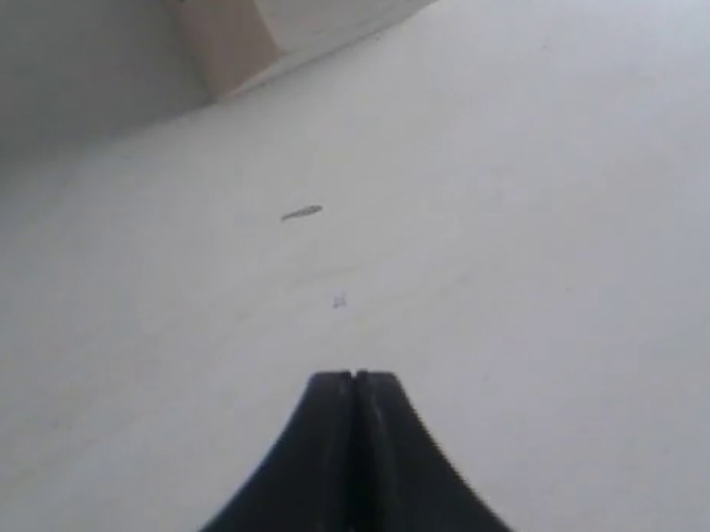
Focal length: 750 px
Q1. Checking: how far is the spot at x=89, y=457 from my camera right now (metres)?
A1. Somewhere near 0.226 m.

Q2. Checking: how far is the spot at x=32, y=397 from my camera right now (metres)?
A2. Somewhere near 0.219 m.

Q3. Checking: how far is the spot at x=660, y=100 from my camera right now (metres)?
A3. Somewhere near 0.291 m.

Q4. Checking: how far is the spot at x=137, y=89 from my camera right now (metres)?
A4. Somewhere near 0.222 m.

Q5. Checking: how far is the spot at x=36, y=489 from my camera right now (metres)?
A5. Somewhere near 0.221 m.

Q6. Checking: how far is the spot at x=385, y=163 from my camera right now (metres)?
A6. Somewhere near 0.252 m.

